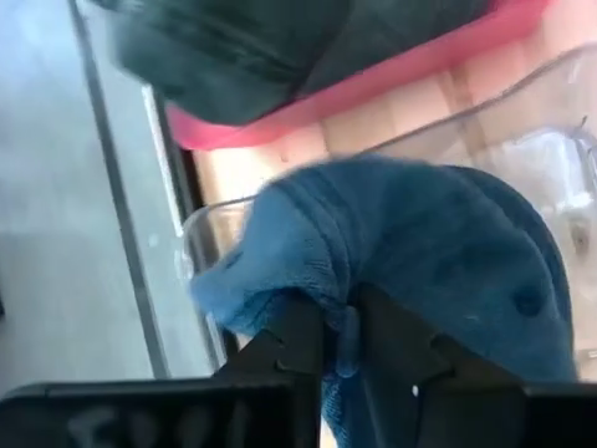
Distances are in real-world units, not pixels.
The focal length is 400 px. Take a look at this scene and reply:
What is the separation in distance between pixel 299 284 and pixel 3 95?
2.477 m

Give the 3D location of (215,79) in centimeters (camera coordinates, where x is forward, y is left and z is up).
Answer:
(20.9, 4.3, 7.5)

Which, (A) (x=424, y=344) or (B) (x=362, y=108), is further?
(B) (x=362, y=108)

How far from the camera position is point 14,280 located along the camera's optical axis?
203.2cm

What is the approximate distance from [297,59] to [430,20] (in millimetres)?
83

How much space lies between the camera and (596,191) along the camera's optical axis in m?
0.234

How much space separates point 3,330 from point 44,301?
1.334ft

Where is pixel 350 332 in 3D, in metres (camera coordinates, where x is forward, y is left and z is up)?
(0.090, -0.012, -0.024)

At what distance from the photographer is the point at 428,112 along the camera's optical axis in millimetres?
276

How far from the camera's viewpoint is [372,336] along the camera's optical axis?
0.271 ft

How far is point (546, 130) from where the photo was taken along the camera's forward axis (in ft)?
0.799

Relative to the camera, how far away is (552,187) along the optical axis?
0.244m

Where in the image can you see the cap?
(440, 274)

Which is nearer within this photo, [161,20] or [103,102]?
[161,20]

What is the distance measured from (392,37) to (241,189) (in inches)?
6.90

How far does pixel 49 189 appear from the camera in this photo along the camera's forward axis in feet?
6.142

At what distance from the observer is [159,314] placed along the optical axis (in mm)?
1584

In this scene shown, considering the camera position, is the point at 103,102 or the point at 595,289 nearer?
the point at 595,289
